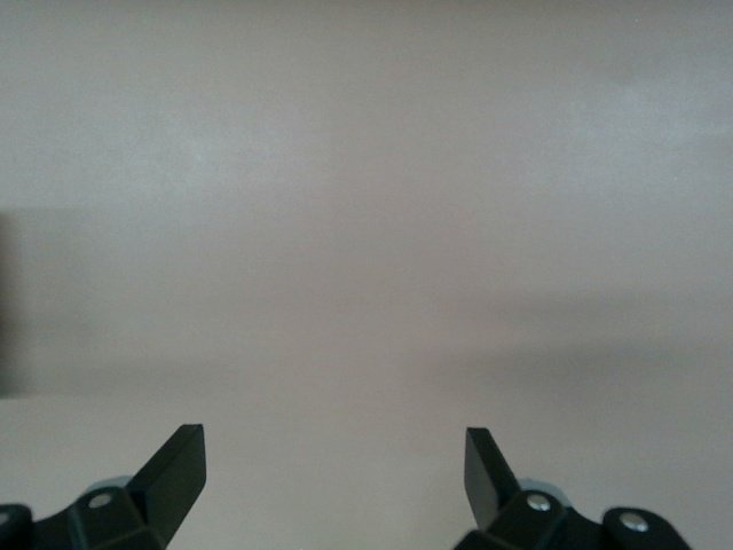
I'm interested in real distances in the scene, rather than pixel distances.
The Euclidean distance from pixel (x=444, y=49) to pixel (x=517, y=34) measures 9 centimetres.
The picture puts pixel (x=588, y=322) at a depth of 57 centimetres.
The estimated depth of pixel (x=483, y=119) from the camera is 53 centimetres.
